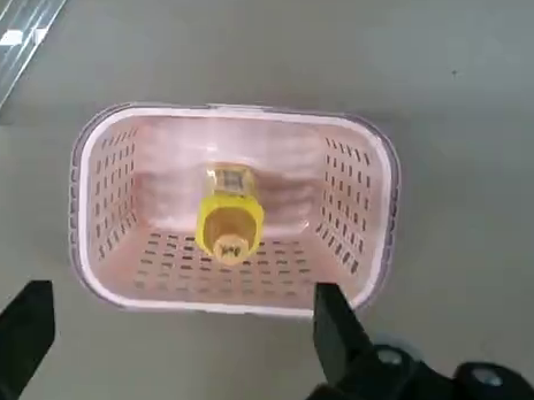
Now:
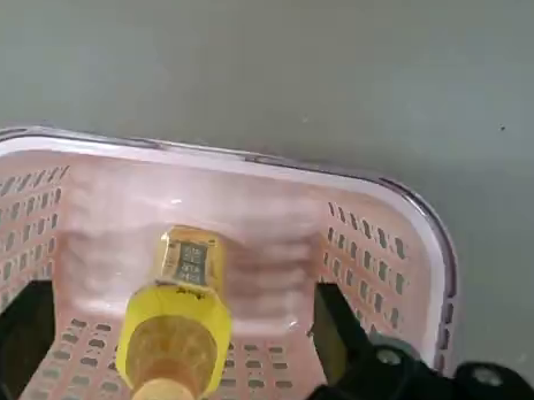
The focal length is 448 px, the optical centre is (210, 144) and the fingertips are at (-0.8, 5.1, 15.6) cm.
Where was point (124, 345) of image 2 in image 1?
[200, 226]
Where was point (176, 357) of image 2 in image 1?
[233, 226]
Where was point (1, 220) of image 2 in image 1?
[108, 163]
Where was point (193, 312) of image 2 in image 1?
[239, 203]
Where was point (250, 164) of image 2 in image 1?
[267, 114]
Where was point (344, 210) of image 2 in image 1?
[335, 141]
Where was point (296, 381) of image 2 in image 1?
[310, 259]
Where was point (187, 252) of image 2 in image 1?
[228, 175]
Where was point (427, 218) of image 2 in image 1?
[379, 139]
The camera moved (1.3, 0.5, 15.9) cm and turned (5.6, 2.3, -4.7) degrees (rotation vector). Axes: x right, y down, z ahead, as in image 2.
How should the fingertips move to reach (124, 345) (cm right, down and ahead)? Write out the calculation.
In image 1: (200, 226)
Lens distortion: small
Corrected for the turn = (200, 226) rotated by (-5.6, -2.3, 4.7) degrees = (173, 271)
Parallax in y = 271 - 345 = -74 px
Pixels from centre = 271 - 144 = 127 px
Depth = (focal length * move down - pixels from centre * move ahead) / parallax = (448 * 0.5 - 127 * 15.9) / (-74) = (224 - 2019.3) / (-74) = -1795.3 / (-74) = 24.3 cm
Right of the camera = (x - centre x) * depth / focal length = (124 - 210) * 24.3 / 448 = -4.7 cm
Down from the camera = (y - centre y) * depth / focal length = (345 - 144) * 24.3 / 448 = 10.9 cm
From the fingertips = (right, down, depth) - fingertips = (-4.7, 10.9, 24.3) - (-0.8, 5.1, 15.6) = (-3.9, 5.8, 8.7) cm
Between the fingers? no
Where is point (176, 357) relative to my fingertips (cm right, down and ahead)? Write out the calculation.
In image 1: (233, 226)
Lens distortion: small
Corrected for the turn = (233, 226) rotated by (-5.6, -2.3, 4.7) degrees = (207, 273)
Parallax in y = 273 - 357 = -84 px
Pixels from centre = 273 - 144 = 129 px
Depth = (focal length * move down - pixels from centre * move ahead) / parallax = (448 * 0.5 - 129 * 15.9) / (-84) = (224 - 2051.1) / (-84) = -1827.1 / (-84) = 21.8 cm
Right of the camera = (x - centre x) * depth / focal length = (176 - 210) * 21.8 / 448 = -1.7 cm
Down from the camera = (y - centre y) * depth / focal length = (357 - 144) * 21.8 / 448 = 10.4 cm
From the fingertips = (right, down, depth) - fingertips = (-1.7, 10.4, 21.8) - (-0.8, 5.1, 15.6) = (-0.9, 5.3, 6.2) cm
Between the fingers? no
